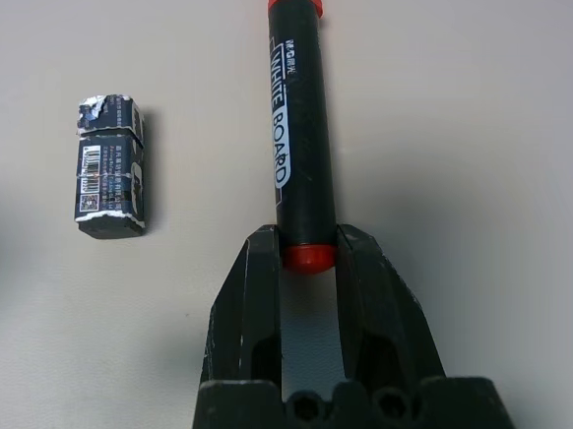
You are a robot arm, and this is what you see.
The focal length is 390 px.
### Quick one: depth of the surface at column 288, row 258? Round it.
Roughly 5 in.

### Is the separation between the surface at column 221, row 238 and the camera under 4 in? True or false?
False.

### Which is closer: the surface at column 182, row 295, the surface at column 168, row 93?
The surface at column 182, row 295.

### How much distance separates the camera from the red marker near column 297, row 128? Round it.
Roughly 5 in.

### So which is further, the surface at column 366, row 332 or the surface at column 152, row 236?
The surface at column 152, row 236.

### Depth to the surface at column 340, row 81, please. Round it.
Roughly 6 in.

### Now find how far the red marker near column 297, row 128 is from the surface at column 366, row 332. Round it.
Roughly 3 in.

